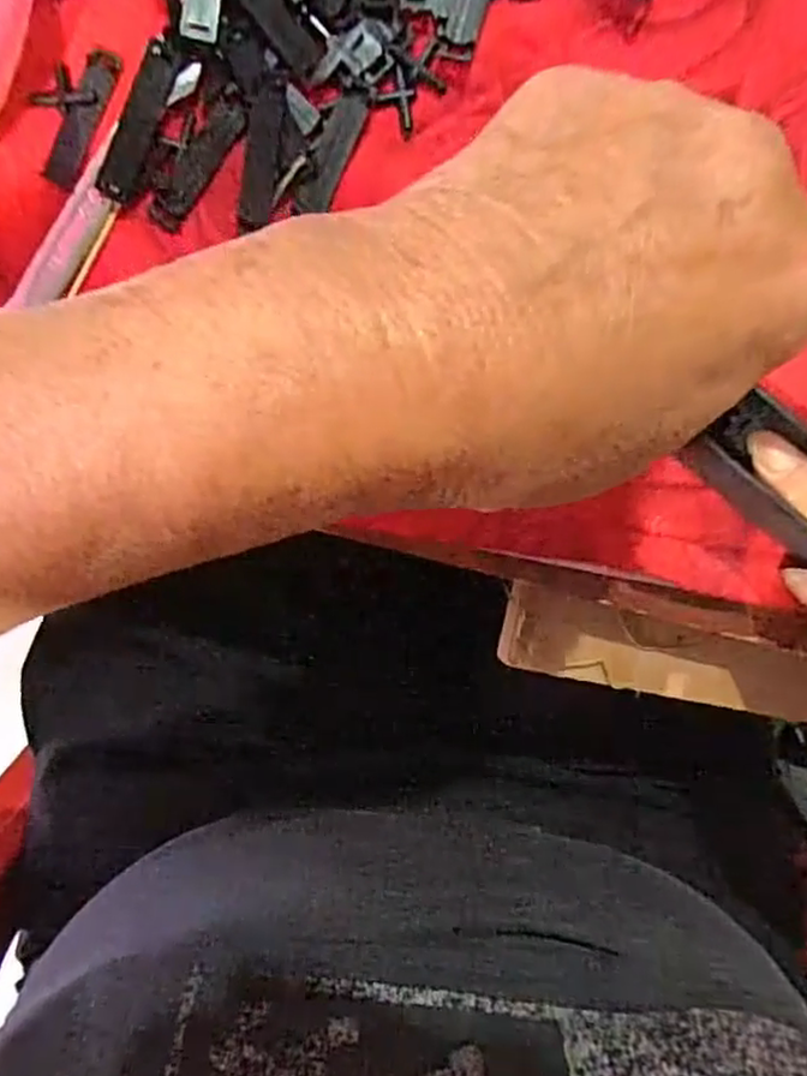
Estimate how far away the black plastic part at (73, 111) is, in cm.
23.6
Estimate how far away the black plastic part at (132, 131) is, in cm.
23.5
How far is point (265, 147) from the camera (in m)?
0.234
